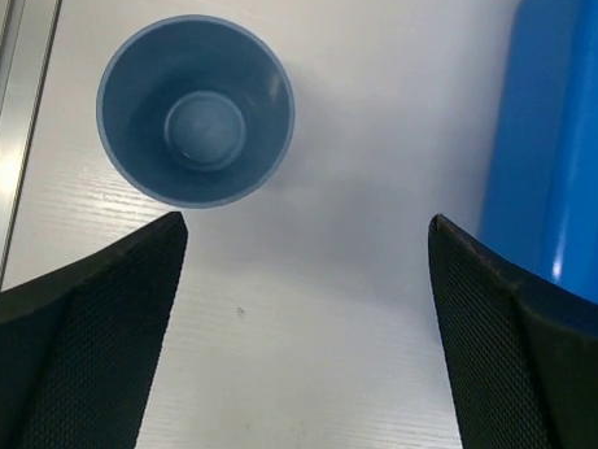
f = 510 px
Which side edge, left or right, could the cup near (196,126) reach only after the longer sideways trip? -> right
If a scanner swept across the photo starting from its left edge, which would it reach first, the aluminium rail near (1,107) or the cup near (196,126)? -> the aluminium rail
